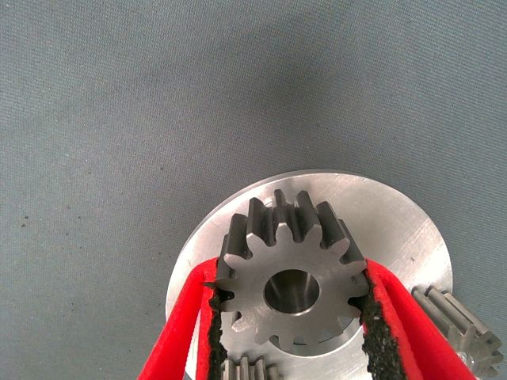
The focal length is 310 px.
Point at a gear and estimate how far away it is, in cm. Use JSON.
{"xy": [291, 263], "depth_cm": 8.0}
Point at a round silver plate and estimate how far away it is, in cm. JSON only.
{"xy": [393, 233], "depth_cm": 13.9}
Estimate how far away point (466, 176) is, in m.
0.143
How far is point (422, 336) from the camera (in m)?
0.067
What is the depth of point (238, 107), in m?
0.125
